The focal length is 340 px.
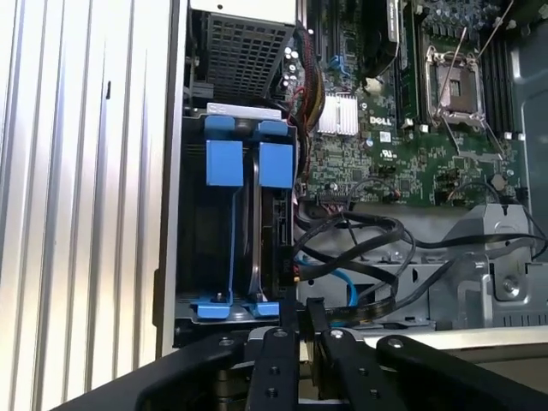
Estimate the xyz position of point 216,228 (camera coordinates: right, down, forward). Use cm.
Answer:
(-5.6, 1.8, 33.3)

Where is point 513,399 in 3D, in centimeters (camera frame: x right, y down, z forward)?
(5.3, 4.2, 7.4)

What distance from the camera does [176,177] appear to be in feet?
0.569

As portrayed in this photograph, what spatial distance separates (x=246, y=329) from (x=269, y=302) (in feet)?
0.062

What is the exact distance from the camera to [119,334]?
310mm

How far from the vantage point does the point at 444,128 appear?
0.378m

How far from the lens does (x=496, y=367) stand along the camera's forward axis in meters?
0.199

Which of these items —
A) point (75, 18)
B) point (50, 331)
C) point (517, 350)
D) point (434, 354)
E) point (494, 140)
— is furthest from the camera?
point (494, 140)

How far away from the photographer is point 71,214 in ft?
1.025

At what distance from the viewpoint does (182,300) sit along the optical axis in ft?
0.637

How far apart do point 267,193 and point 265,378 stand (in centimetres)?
12.7

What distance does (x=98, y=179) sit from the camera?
32.3cm

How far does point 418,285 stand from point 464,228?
8.6 cm

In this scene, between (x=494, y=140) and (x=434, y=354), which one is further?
(x=494, y=140)

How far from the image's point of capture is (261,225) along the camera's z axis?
19.9 centimetres

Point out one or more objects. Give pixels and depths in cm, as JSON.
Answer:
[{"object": "disk", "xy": [254, 244], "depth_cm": 19.9}]

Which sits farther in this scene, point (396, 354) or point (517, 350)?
point (517, 350)

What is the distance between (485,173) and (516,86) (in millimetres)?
122
